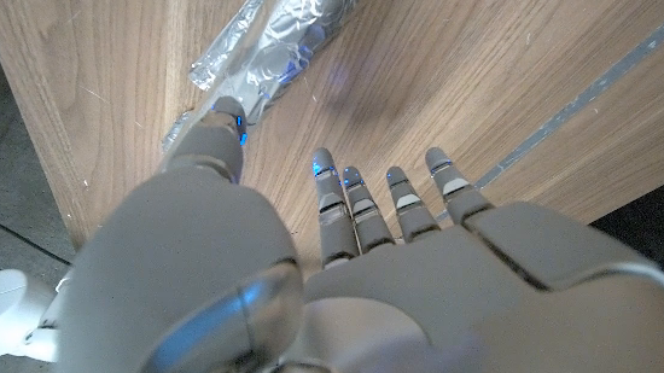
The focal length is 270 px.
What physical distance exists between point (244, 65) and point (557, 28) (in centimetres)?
24.6

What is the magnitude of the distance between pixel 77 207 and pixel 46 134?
0.11m

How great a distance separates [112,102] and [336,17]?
0.683ft

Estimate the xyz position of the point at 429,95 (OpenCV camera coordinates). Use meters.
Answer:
(0.092, -0.078, 0.249)

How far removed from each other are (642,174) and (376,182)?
0.37 meters

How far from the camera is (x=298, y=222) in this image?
0.39m

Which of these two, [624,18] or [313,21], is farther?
[624,18]

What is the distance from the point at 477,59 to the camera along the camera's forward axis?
0.23m

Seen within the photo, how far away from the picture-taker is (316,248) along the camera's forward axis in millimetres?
447

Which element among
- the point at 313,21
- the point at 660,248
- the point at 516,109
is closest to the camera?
the point at 313,21

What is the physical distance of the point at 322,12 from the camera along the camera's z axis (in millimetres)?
151

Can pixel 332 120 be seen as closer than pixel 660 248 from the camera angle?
Yes

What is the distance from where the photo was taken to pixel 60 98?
0.23 metres

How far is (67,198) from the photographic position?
326mm

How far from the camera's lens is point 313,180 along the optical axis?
1.062ft

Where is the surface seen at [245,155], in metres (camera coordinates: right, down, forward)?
(-0.091, -0.031, 0.288)

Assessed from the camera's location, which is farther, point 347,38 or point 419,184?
point 419,184

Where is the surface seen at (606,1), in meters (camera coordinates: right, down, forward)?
(0.212, -0.131, 0.198)

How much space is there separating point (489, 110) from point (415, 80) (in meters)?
0.09

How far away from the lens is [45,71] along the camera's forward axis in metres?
0.22

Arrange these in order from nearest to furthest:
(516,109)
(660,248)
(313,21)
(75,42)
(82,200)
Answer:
(313,21)
(75,42)
(516,109)
(82,200)
(660,248)

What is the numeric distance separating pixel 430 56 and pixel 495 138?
13.2 cm

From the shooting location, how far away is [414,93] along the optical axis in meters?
0.25
